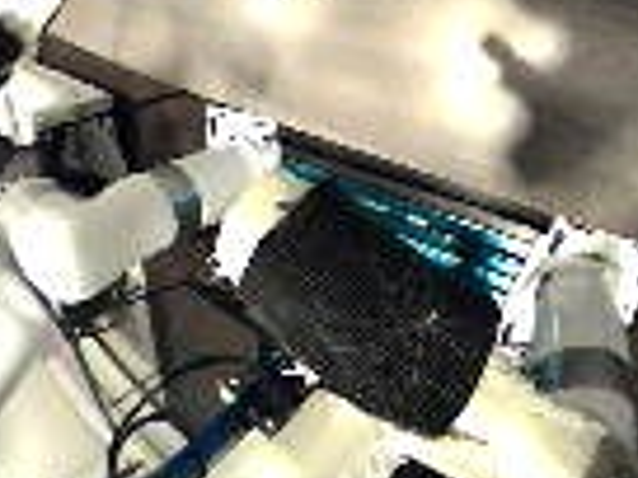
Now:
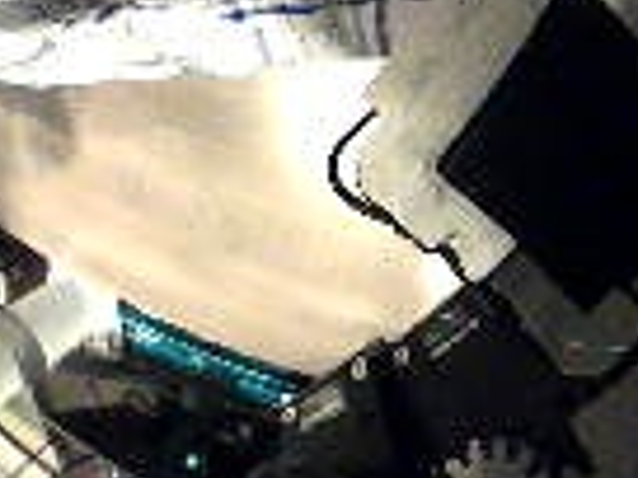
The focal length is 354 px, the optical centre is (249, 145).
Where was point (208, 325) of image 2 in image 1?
[399, 142]
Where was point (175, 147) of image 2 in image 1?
out of view
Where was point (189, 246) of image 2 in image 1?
[388, 46]
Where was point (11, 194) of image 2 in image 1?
[186, 42]
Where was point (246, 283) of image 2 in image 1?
[448, 80]
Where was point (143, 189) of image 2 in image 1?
out of view
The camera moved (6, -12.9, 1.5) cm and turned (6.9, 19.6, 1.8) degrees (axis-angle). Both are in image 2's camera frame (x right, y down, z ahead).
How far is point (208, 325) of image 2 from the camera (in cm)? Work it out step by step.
Match in image 1: (399, 142)
Lens distortion: too large to triangulate
Depth: about 29.2 cm
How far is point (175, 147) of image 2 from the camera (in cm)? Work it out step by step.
Match in image 1: out of view, so can't triangulate
Depth: about 26.6 cm
